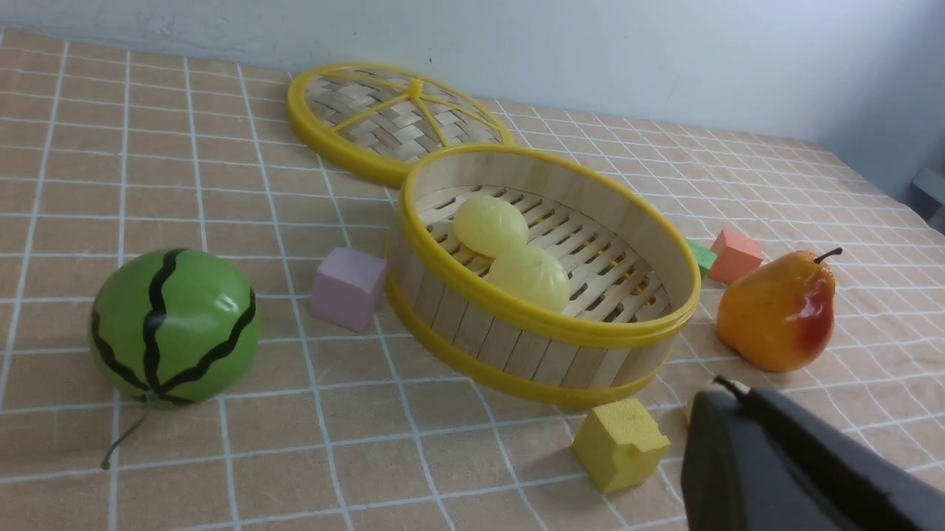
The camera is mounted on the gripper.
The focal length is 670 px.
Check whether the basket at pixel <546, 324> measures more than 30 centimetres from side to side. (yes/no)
No.
